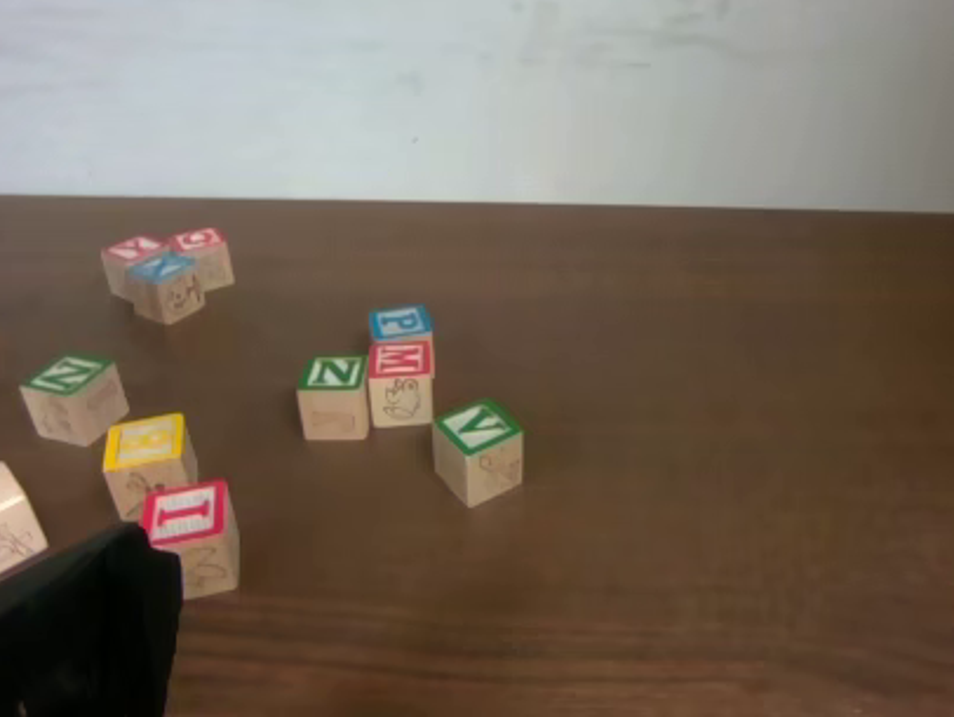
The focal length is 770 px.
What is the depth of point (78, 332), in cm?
45.0
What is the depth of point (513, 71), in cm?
58.0
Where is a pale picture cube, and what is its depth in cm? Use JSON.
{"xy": [71, 396], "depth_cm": 35.1}
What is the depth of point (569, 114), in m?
0.597
